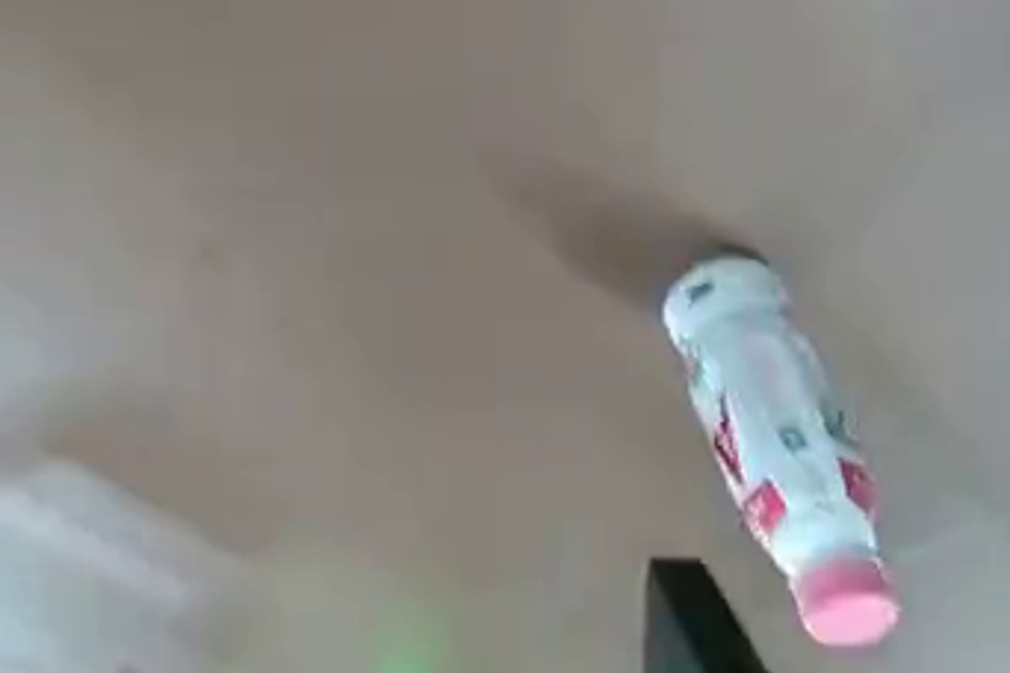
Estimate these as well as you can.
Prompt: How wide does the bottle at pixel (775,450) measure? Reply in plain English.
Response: The true width of the bottle at pixel (775,450) is 0.066 m.

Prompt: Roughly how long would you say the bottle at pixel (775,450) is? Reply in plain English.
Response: The longest measurement of the bottle at pixel (775,450) is around 0.203 m.

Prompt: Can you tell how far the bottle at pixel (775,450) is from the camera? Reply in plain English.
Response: The distance from the camera to the bottle at pixel (775,450) is 0.540 m.

